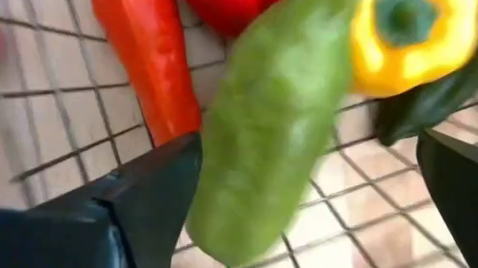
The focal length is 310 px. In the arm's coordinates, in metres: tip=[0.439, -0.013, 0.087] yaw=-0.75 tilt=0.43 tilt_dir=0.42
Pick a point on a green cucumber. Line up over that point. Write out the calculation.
Green cucumber: pixel (269, 118)
Going straight down, the gripper lands at: (306, 151)
Error right in the picture ≈ -0.014 m
Error up in the picture ≈ 0.012 m
Picture right, in the arm's axes = (cos(yaw), sin(yaw)) = (cos(-0.75), sin(-0.75)) = (0.732, -0.682)
Picture up, in the arm's axes = (-sin(yaw), cos(yaw)) = (0.682, 0.732)
Move = error right * picture right + error up * picture up = -0.014 * (0.732, -0.682) + 0.012 * (0.682, 0.732) = (-0.002, 0.018) m
New position = tip + move = (0.439, -0.013) + (-0.002, 0.018) = (0.437, 0.005) m
Length of the move = sqrt((-0.002)^2 + 0.018^2) = 0.018 m
Lined up to begin with (within 0.02 m)? 0.018 < 0.02, so yes
